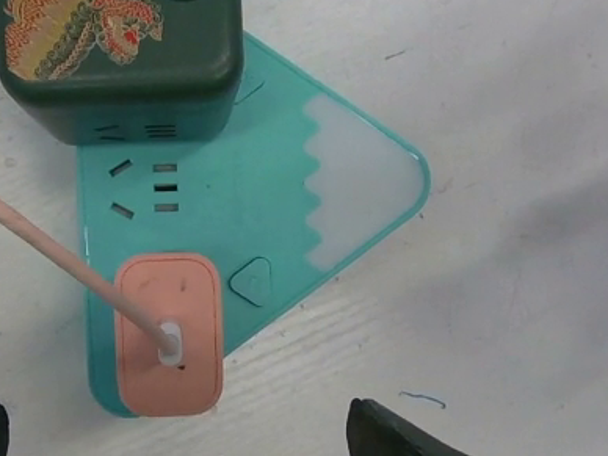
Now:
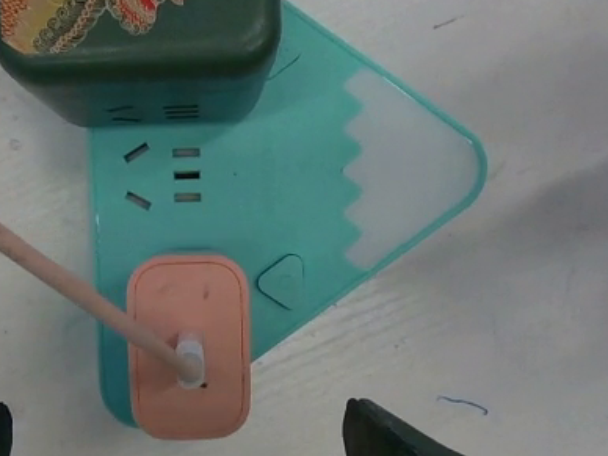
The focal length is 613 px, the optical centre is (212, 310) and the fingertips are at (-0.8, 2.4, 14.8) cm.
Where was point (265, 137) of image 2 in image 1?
[234, 153]
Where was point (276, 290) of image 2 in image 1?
[246, 289]
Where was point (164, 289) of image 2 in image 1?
[146, 283]
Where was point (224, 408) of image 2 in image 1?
[200, 388]
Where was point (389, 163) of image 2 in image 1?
[344, 176]
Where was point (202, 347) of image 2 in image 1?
[180, 331]
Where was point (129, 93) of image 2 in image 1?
[115, 114]
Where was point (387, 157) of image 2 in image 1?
[343, 171]
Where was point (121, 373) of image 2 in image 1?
[108, 367]
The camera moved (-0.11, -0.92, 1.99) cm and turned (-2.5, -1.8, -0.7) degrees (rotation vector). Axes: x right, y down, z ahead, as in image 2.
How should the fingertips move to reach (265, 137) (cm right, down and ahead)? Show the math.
In image 1: (234, 153)
Lens distortion: small, but there's too little parallax to triangulate reliably
Estimated depth ~ 17.2 cm
Right of the camera = (x - centre x) * depth / focal length = (265 - 212) * 17.2 / 613 = 1.5 cm
Down from the camera = (y - centre y) * depth / focal length = (137 - 310) * 17.2 / 613 = -4.9 cm
Offset = (right, down, depth) - fingertips = (1.5, -4.9, 17.2) - (-0.8, 2.4, 14.8) = (2.3, -7.3, 2.4) cm
If I closed now, would that point be between the fingertips? no
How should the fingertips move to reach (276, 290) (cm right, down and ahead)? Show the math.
In image 1: (246, 289)
Lens distortion: small
With the camera's turn undone = (246, 289) rotated by (2.5, 1.8, 0.7) degrees = (266, 263)
Disparity in y = 263 - 290 = -27 px
Pixels from centre = 263 - 310 = -47 px
Depth = (focal length * move down - pixels from centre * move ahead) / disparity = (613 * (-0.92) - (-47) * 1.99) / (-27) = (-563.96 - (-93.53)) / (-27) = -470.43 / (-27) = 17.4 cm
Right of the camera = (x - centre x) * depth / focal length = (276 - 212) * 17.4 / 613 = 1.8 cm
Down from the camera = (y - centre y) * depth / focal length = (290 - 310) * 17.4 / 613 = -0.6 cm
Offset = (right, down, depth) - fingertips = (1.8, -0.6, 17.4) - (-0.8, 2.4, 14.8) = (2.6, -3.0, 2.6) cm
If I closed now, would that point be between the fingertips? no
